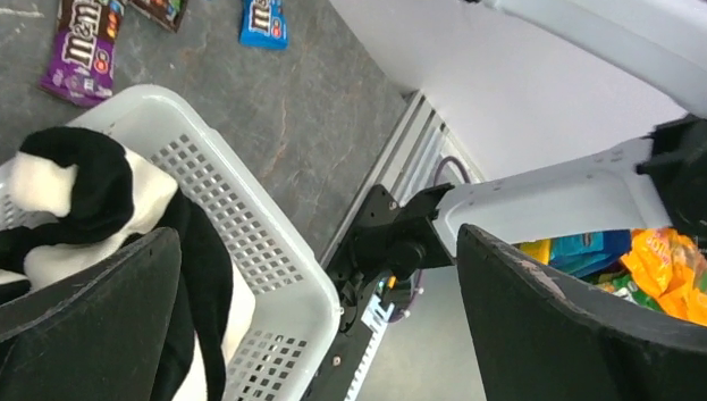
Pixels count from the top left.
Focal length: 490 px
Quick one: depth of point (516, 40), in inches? 26
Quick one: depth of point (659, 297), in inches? 33
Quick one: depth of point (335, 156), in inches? 25
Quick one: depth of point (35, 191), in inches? 11
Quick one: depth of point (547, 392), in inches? 4
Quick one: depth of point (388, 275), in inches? 24
